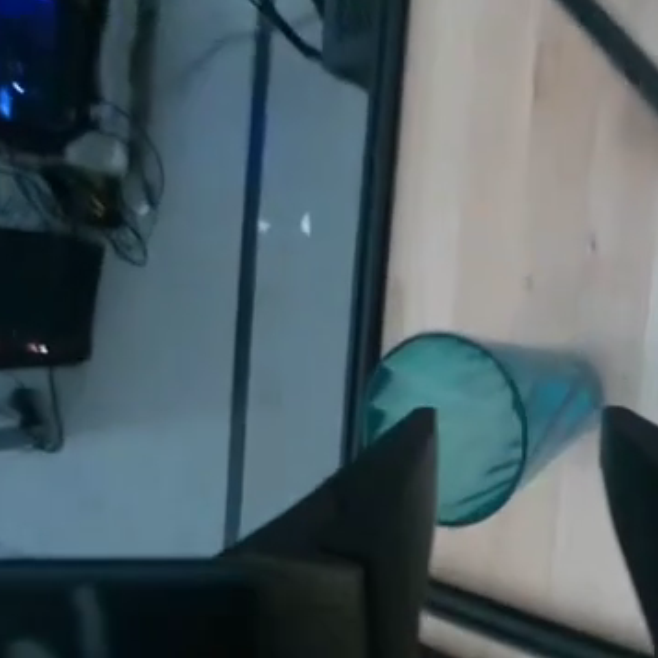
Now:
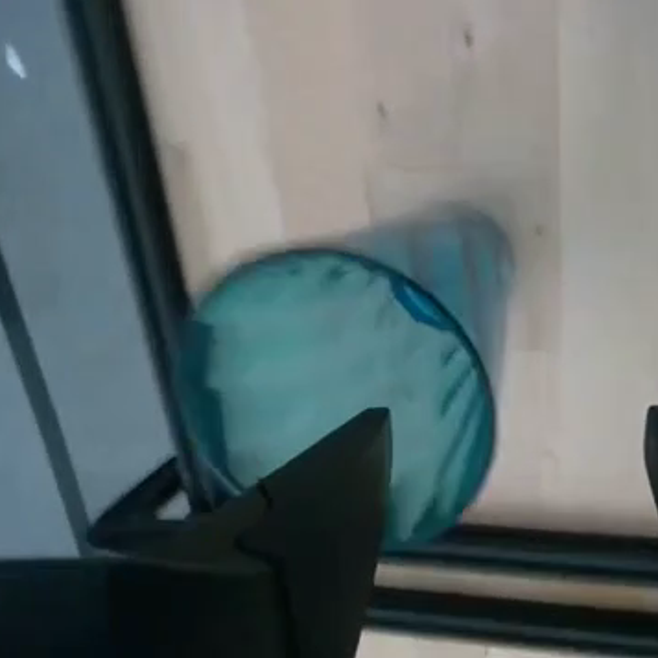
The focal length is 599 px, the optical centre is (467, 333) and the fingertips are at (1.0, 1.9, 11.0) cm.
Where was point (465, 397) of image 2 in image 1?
[508, 472]
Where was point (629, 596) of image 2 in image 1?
out of view
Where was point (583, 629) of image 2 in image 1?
out of view
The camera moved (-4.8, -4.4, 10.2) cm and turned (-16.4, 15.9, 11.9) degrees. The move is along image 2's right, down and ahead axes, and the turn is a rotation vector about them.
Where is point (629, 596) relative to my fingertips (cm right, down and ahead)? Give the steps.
Same point in image 1: out of view, so can't triangulate
Depth: about 32.2 cm
Right of the camera = (x - centre x) * depth / focal length = (629 - 467) * 32.2 / 599 = 8.7 cm
Down from the camera = (y - centre y) * depth / focal length = (596 - 333) * 32.2 / 599 = 14.1 cm
Offset = (right, down, depth) - fingertips = (8.7, 14.1, 32.2) - (1.0, 1.9, 11.0) = (7.7, 12.2, 21.2) cm
If I closed now, would that point be between the fingertips? no
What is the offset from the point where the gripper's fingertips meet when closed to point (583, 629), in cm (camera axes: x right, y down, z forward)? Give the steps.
Same point in image 1: out of view, so can't triangulate
Depth: about 33.0 cm
Right of the camera = (x - centre x) * depth / focal length = (583 - 467) * 33.0 / 599 = 6.4 cm
Down from the camera = (y - centre y) * depth / focal length = (629 - 333) * 33.0 / 599 = 16.3 cm
Offset = (right, down, depth) - fingertips = (6.4, 16.3, 33.0) - (1.0, 1.9, 11.0) = (5.4, 14.4, 22.0) cm
If I closed now, would that point be between the fingertips? no
